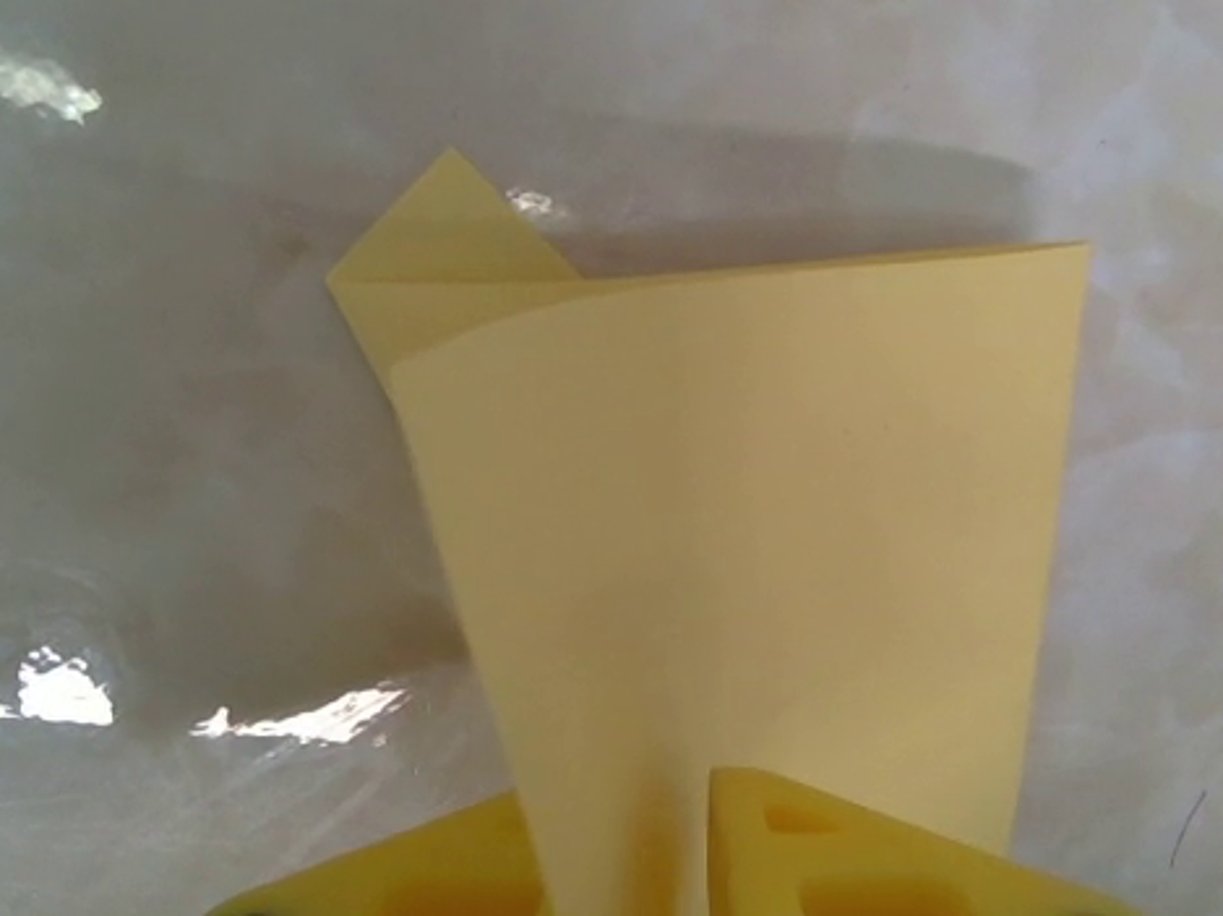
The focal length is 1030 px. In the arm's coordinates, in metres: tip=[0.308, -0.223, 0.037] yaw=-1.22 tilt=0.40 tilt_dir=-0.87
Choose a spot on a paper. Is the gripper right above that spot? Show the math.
Paper: pixel (744, 507)
Going straight down, the gripper lands at: (592, 678)
Gap right in the image ≈ 0.016 m
Gap up in the image ≈ 0.020 m
Image right, in the arm's axes = (cos(yaw), sin(yaw)) = (cos(-1.22), sin(-1.22)) = (0.344, -0.939)
Image up, in the arm's axes = (-sin(yaw), cos(yaw)) = (0.939, 0.344)
Move = gap right * image right + gap up * image up = 0.016 * (0.344, -0.939) + 0.020 * (0.939, 0.344) = (0.024, -0.008) m
Goal = tip + move = (0.308, -0.223) + (0.024, -0.008) = (0.332, -0.231) m
Length of the move = sqrt(0.024^2 + (-0.008)^2) = 0.025 m
Lined up (within 0.02 m)? 0.025 >= 0.02, so no
